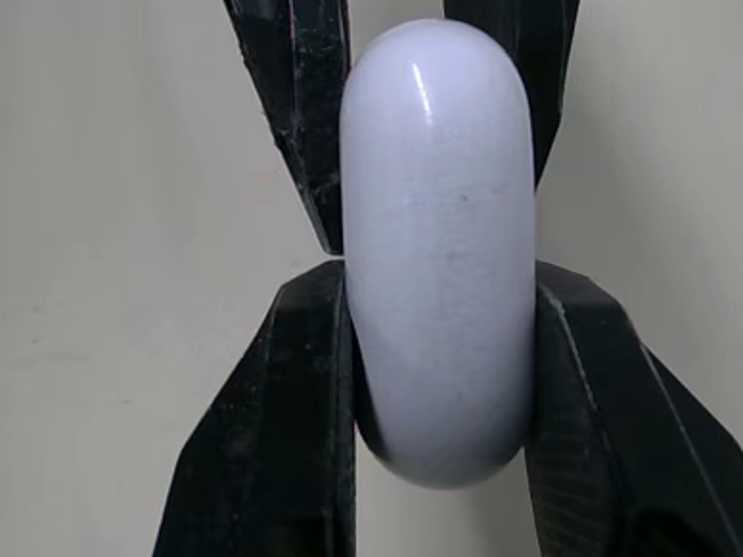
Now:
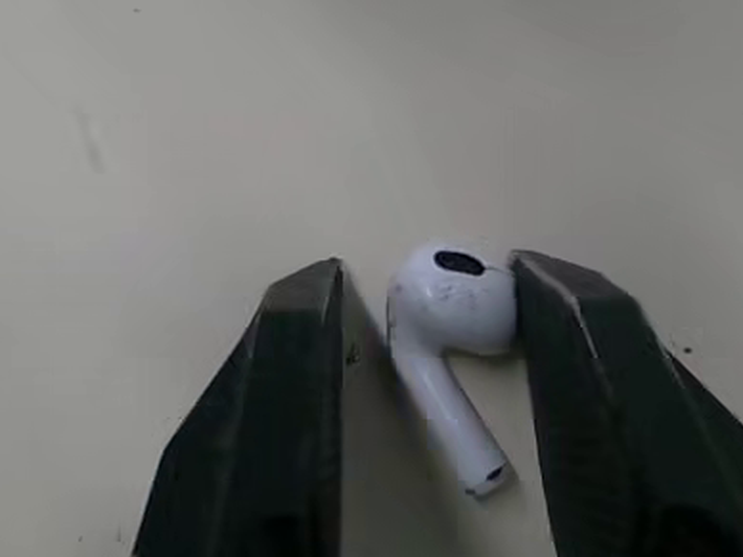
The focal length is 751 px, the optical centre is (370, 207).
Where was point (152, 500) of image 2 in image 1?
on the gripper
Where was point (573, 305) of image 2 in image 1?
on the gripper
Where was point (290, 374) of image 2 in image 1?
on the gripper
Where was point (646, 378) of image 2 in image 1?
on the gripper
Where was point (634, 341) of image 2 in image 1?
on the gripper
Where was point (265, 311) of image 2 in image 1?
on the gripper
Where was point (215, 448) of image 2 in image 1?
on the gripper
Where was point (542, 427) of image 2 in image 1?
on the gripper
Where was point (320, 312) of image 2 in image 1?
on the gripper
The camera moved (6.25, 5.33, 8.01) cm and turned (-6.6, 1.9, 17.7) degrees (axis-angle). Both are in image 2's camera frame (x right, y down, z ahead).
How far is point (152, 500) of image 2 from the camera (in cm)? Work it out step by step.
In image 1: it moves with the camera, so can't triangulate
Estimated depth ~ 6.3 cm
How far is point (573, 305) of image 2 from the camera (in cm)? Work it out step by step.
In image 1: it moves with the camera, so can't triangulate
Estimated depth ~ 7.7 cm
